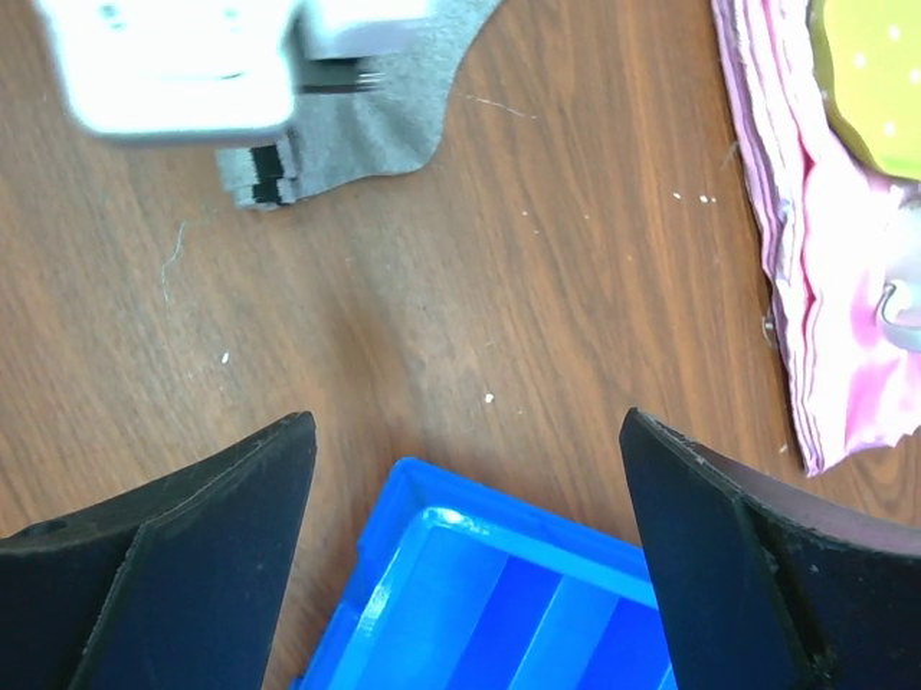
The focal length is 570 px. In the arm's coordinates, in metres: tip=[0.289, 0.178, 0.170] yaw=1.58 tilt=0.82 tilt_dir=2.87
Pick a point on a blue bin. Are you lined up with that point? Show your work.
Blue bin: pixel (478, 590)
Spot straight below the gripper: (384, 360)
Error right in the image ≈ 0.051 m
Error up in the image ≈ -0.134 m
Image right, in the arm's axes = (cos(yaw), sin(yaw)) = (cos(1.58), sin(1.58)) = (-0.009, 1.000)
Image up, in the arm's axes = (-sin(yaw), cos(yaw)) = (-1.000, -0.009)
Move = error right * image right + error up * image up = 0.051 * (-0.009, 1.000) + (-0.134) * (-1.000, -0.009) = (0.134, 0.052) m
Target = tip + move = (0.289, 0.178) + (0.134, 0.052) = (0.423, 0.230) m
Distance to move = sqrt(0.134^2 + 0.052^2) = 0.144 m
Lined up (within 0.02 m)? 0.144 >= 0.02, so no
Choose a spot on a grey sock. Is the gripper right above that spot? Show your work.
Grey sock: pixel (347, 137)
Spot straight below the gripper: (384, 360)
Error right in the image ≈ -0.018 m
Error up in the image ≈ 0.113 m
Image right, in the arm's axes = (cos(yaw), sin(yaw)) = (cos(1.58), sin(1.58)) = (-0.009, 1.000)
Image up, in the arm's axes = (-sin(yaw), cos(yaw)) = (-1.000, -0.009)
Move = error right * image right + error up * image up = -0.018 * (-0.009, 1.000) + 0.113 * (-1.000, -0.009) = (-0.113, -0.019) m
Target = tip + move = (0.289, 0.178) + (-0.113, -0.019) = (0.176, 0.159) m
Distance to move = sqrt((-0.113)^2 + (-0.019)^2) = 0.115 m
Lined up (within 0.02 m)? 0.115 >= 0.02, so no
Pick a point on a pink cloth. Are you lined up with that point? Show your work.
Pink cloth: pixel (826, 209)
Spot straight below the gripper: (384, 360)
Error right in the image ≈ 0.262 m
Error up in the image ≈ 0.088 m
Image right, in the arm's axes = (cos(yaw), sin(yaw)) = (cos(1.58), sin(1.58)) = (-0.009, 1.000)
Image up, in the arm's axes = (-sin(yaw), cos(yaw)) = (-1.000, -0.009)
Move = error right * image right + error up * image up = 0.262 * (-0.009, 1.000) + 0.088 * (-1.000, -0.009) = (-0.090, 0.261) m
Target = tip + move = (0.289, 0.178) + (-0.090, 0.261) = (0.199, 0.439) m
Distance to move = sqrt((-0.090)^2 + 0.261^2) = 0.276 m
Lined up (within 0.02 m)? 0.276 >= 0.02, so no
